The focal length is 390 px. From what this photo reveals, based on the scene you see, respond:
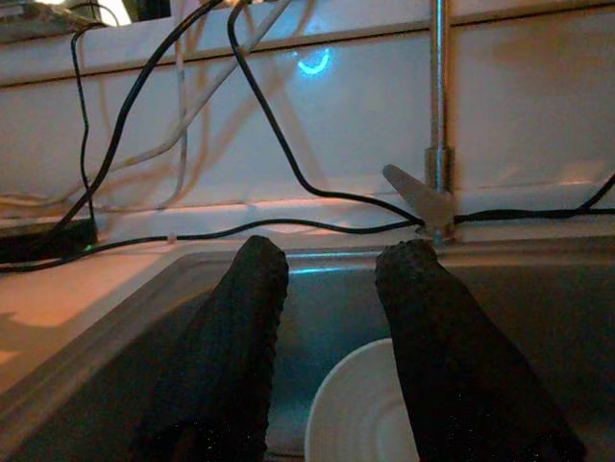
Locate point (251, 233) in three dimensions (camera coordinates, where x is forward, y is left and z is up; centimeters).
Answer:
(44.6, 6.6, -0.8)

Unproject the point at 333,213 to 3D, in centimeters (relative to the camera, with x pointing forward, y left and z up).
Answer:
(42.8, -3.0, 1.5)

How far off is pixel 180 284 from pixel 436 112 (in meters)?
0.280

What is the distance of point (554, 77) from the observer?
1.202 feet

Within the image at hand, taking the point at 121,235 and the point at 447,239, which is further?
the point at 121,235

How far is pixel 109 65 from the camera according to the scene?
0.408 m

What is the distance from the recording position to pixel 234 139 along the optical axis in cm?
43.1

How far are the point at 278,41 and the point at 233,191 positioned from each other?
0.565ft

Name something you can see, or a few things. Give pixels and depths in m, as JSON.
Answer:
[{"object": "slim metal tap", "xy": [438, 143], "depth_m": 0.344}, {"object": "round white dish", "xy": [359, 414], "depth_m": 0.341}]

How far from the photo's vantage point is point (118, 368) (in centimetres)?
25.4

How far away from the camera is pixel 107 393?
0.240m

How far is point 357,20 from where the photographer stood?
360 mm

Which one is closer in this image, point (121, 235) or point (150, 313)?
point (150, 313)

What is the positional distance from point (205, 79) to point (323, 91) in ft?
0.418

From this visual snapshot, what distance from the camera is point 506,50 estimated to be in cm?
36.5

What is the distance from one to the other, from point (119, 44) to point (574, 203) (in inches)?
19.91

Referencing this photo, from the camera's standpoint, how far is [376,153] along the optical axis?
413mm
